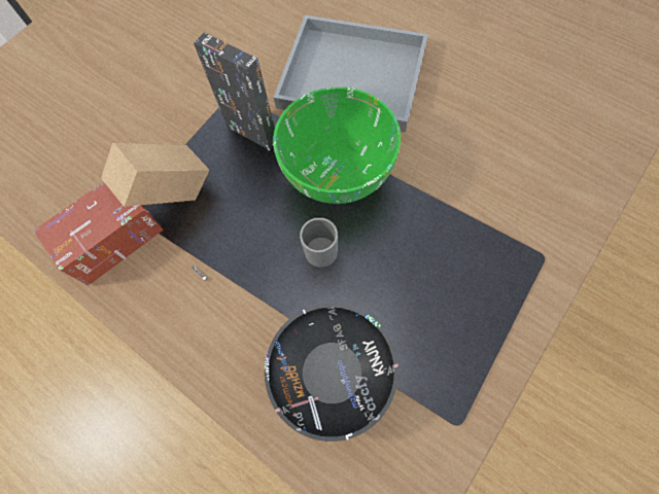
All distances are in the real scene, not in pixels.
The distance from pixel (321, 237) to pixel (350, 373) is 16.1 cm.
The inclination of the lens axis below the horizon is 67 degrees.
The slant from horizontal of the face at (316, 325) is 44 degrees.
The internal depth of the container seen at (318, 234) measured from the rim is 4.7 cm.
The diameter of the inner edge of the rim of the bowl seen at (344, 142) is 13.8 cm.
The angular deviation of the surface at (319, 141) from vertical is 45 degrees.
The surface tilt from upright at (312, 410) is 50 degrees.
